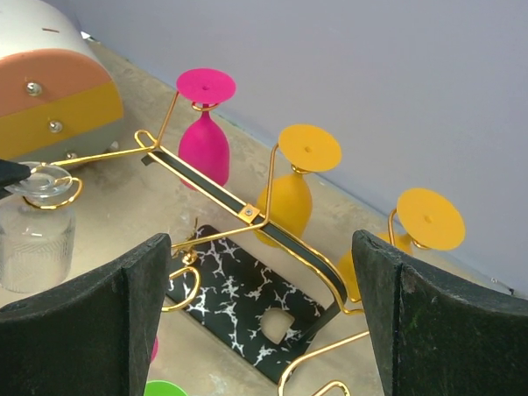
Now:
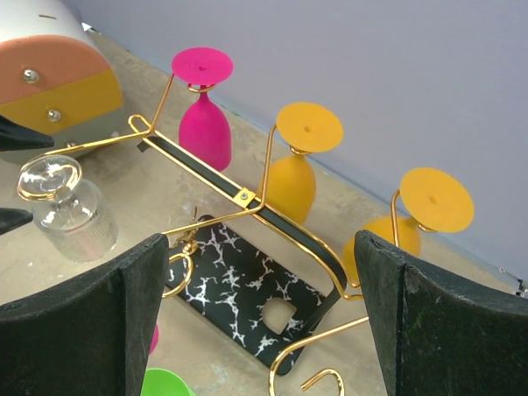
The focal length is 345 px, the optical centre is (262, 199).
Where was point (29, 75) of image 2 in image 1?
[32, 88]
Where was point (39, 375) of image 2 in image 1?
on the gripper
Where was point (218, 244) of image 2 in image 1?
[217, 254]
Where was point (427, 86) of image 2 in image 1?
[422, 102]
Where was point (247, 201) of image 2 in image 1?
[251, 216]
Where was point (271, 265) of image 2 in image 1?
[270, 276]
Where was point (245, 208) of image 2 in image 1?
[250, 223]
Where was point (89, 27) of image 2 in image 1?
[88, 36]
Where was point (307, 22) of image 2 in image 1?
[306, 38]
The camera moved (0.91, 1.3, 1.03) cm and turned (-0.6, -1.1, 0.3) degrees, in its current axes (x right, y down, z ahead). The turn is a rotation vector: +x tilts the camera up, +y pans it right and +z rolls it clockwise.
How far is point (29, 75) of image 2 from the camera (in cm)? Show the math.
In image 1: (32, 88)
Lens distortion: small
Without the rotation = (32, 88) rotated by (0.6, 1.1, -0.3) degrees = (40, 87)
Disparity in y = 87 − 75 = 12 px
Pixels from centre = 87 − 199 = -112 px
Depth = (focal length × move down − pixels from centre × move ahead) ÷ disparity = (345 × 1.3 − (-112) × 1.03) ÷ 12 = (448.5 − (-115.36)) ÷ 12 = 563.86 ÷ 12 = 47.0 cm
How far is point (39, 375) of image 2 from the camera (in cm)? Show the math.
In image 1: it moves with the camera, so can't triangulate
Depth ≈ 6.5 cm
